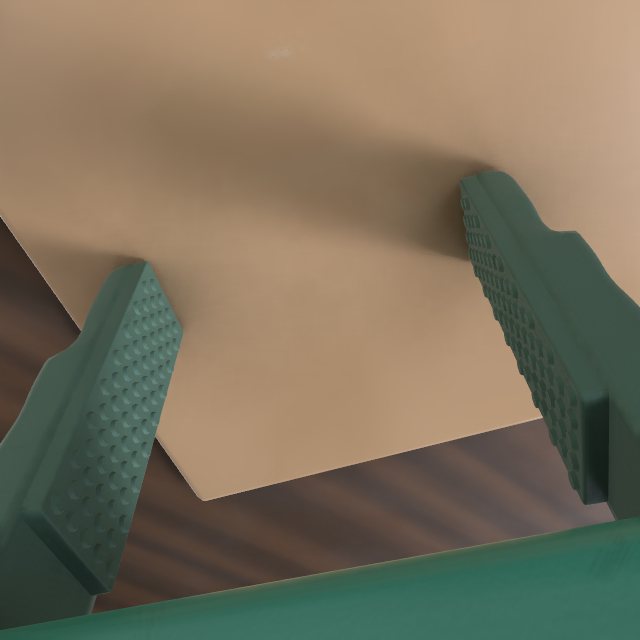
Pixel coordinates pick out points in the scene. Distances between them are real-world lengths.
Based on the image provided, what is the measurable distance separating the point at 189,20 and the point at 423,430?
0.395 ft

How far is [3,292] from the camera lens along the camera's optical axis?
0.501ft

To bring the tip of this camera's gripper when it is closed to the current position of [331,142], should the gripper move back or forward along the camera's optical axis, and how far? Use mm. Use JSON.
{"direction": "back", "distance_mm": 20}

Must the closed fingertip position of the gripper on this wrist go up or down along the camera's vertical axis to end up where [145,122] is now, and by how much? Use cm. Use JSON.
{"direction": "up", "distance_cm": 2.3}

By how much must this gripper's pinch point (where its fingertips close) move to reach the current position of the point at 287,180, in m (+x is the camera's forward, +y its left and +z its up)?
(-0.016, 0.005, 0.013)

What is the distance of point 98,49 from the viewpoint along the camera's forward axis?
0.373ft

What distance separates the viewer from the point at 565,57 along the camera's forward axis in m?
0.116

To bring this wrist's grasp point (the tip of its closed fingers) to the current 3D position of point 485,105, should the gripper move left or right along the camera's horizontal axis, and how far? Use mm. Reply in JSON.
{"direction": "right", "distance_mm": 36}

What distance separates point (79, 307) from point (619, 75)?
0.129 meters

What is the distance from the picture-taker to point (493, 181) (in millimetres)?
122

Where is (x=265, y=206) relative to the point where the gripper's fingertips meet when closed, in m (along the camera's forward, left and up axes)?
(-0.013, 0.010, 0.008)

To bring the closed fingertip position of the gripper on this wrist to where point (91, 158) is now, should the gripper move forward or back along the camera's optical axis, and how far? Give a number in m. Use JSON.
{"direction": "back", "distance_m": 0.020}

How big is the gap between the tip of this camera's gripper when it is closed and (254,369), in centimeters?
3.6

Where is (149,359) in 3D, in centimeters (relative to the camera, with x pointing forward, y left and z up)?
(12.6, 3.6, -0.8)

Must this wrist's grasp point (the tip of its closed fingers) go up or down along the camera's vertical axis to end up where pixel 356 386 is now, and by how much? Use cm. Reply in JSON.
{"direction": "down", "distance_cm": 3.5}

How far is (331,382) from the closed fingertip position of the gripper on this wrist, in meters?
0.038

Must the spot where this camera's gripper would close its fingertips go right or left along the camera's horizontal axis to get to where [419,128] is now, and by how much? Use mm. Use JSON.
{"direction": "right", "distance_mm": 23}

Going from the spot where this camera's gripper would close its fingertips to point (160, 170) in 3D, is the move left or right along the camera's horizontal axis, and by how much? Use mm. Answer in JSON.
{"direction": "left", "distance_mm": 32}

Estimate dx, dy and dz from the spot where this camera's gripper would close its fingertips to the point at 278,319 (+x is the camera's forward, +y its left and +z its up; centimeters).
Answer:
(0.5, 0.8, -1.7)

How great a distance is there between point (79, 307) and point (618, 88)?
0.129 m
